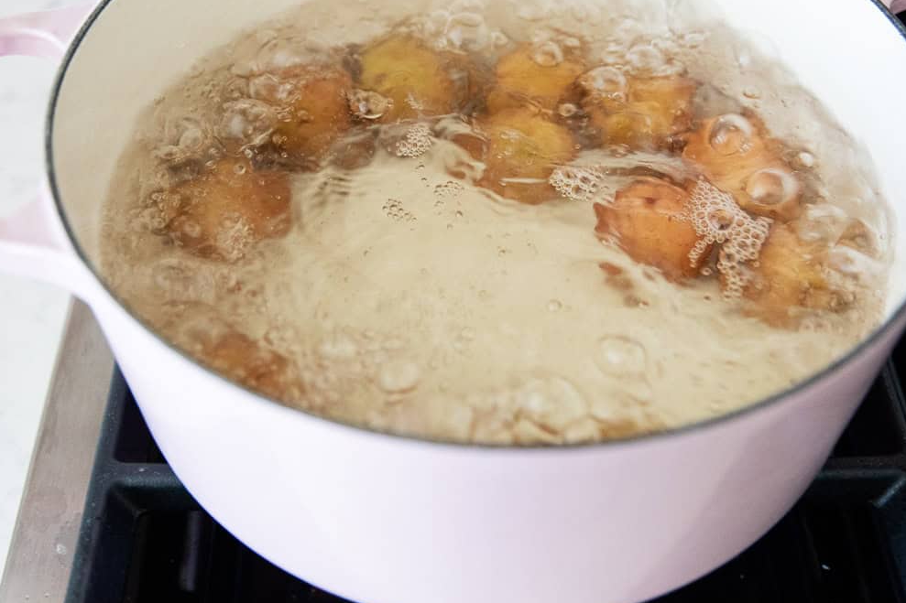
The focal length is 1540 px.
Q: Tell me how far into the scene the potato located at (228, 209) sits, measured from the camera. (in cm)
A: 51.3
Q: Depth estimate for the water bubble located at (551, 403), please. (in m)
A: 0.450
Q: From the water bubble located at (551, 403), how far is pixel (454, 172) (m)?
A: 0.116
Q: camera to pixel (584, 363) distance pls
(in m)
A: 0.465
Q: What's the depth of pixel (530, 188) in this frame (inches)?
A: 20.9
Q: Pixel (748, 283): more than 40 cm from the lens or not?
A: yes
